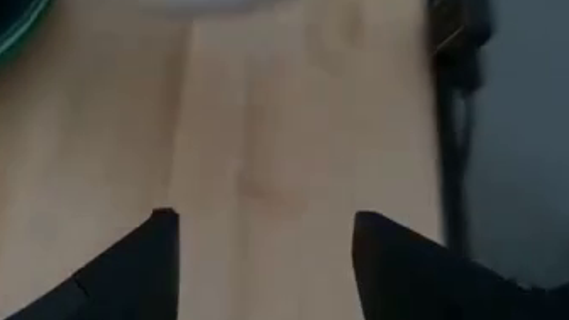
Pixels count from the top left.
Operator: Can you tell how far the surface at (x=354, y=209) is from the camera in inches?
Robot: about 16 inches
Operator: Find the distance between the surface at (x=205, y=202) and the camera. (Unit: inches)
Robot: about 15 inches
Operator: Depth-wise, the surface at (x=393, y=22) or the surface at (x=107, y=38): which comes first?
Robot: the surface at (x=107, y=38)
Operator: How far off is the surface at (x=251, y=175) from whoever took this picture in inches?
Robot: about 15 inches
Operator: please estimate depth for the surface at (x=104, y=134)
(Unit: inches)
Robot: about 14 inches
